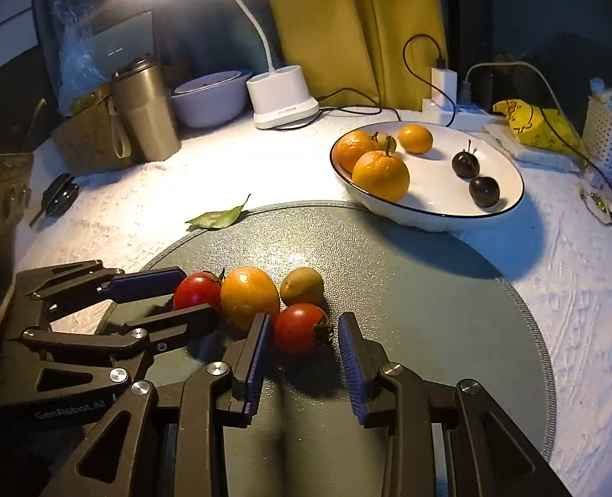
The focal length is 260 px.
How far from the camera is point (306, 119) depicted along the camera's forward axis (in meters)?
0.367

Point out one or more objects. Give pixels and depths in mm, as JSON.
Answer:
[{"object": "orange fruit", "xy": [250, 296], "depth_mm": 130}, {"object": "steel tumbler", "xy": [145, 109], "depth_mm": 277}, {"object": "small yellow-green fruit", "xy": [302, 286], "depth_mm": 139}, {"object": "round grey mat", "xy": [436, 296], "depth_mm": 143}, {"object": "white bowl", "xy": [508, 173], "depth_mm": 182}, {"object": "green leaf", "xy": [219, 218], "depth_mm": 219}]

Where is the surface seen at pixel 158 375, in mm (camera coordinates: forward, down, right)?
(129, 78, -91)

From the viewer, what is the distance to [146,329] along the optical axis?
105 mm

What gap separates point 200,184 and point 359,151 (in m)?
0.178

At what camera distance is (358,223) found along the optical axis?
0.195 meters

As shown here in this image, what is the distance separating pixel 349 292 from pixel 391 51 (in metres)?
0.372

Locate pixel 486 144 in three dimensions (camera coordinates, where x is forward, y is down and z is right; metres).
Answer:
(0.213, -0.111, 0.192)

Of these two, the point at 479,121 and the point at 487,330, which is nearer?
the point at 487,330

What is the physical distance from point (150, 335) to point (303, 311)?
76 mm

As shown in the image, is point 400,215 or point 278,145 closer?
point 400,215

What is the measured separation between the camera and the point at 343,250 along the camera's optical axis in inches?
7.02

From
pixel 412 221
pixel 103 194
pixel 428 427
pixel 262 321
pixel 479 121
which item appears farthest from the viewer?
pixel 103 194

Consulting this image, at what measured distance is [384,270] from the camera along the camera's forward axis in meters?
0.162

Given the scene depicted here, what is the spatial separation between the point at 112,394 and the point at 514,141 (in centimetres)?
42.0

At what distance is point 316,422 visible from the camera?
0.347 ft

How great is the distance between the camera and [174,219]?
0.776ft

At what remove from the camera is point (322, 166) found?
0.263 meters
